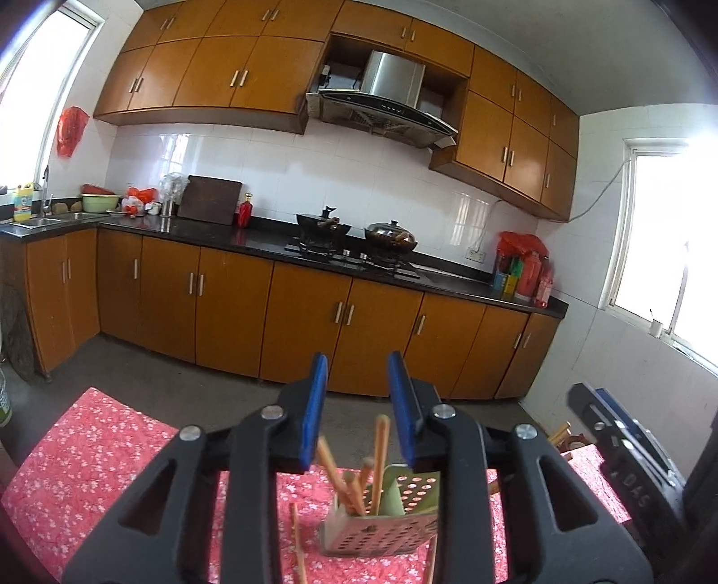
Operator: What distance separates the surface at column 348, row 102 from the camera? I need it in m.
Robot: Maybe 1.169 metres.
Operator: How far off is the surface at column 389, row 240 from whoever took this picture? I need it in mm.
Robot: I'd estimate 1458 millimetres.
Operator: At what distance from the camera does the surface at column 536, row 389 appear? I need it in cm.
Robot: Its depth is about 167.5 centimetres.
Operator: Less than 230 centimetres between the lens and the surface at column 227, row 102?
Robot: Yep.
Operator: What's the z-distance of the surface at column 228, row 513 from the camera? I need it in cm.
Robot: 4.3 centimetres.
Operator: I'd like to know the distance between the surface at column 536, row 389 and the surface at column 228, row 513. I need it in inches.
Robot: Somewhere around 88.1 inches.
